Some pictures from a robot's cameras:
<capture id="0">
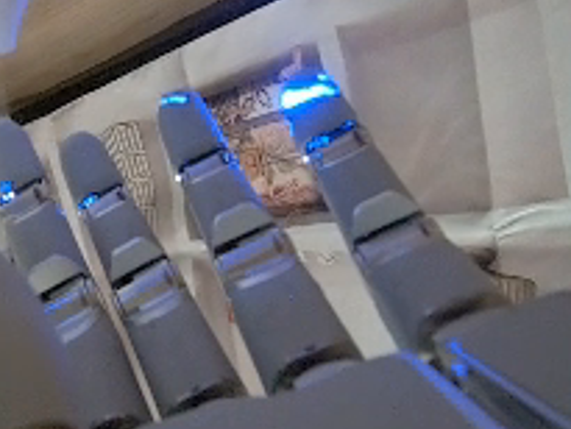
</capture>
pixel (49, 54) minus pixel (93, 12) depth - 84 mm
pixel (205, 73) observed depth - 602 mm
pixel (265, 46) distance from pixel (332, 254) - 175 mm
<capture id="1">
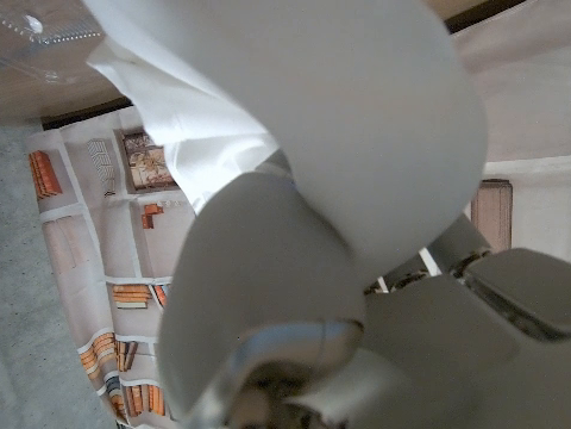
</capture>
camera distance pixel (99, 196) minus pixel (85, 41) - 373 mm
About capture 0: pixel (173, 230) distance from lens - 657 mm
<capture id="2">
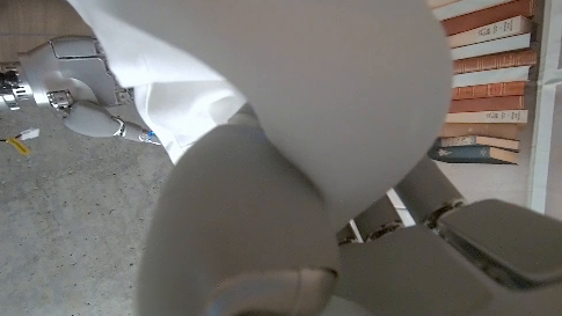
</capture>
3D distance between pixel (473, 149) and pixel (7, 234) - 1012 mm
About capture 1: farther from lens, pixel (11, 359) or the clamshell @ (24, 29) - Pixel (11, 359)
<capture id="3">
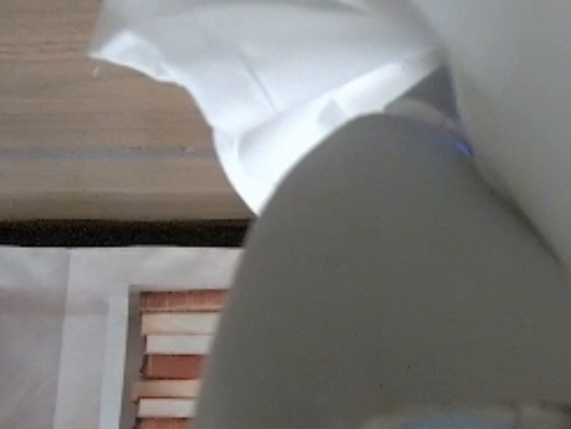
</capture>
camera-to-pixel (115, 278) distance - 578 mm
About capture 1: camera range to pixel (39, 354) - 784 mm
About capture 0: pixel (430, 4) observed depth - 496 mm
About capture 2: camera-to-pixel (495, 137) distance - 377 mm
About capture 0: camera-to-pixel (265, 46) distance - 568 mm
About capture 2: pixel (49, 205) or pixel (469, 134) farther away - Pixel (49, 205)
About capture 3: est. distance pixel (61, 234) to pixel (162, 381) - 169 mm
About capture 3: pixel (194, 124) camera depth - 285 mm
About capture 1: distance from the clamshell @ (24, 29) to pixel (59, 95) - 283 mm
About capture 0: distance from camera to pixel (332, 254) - 577 mm
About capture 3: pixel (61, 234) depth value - 607 mm
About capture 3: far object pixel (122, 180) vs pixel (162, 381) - Pixel (162, 381)
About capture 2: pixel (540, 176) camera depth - 351 mm
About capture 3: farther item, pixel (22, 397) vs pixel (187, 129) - Pixel (22, 397)
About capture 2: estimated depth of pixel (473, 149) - 400 mm
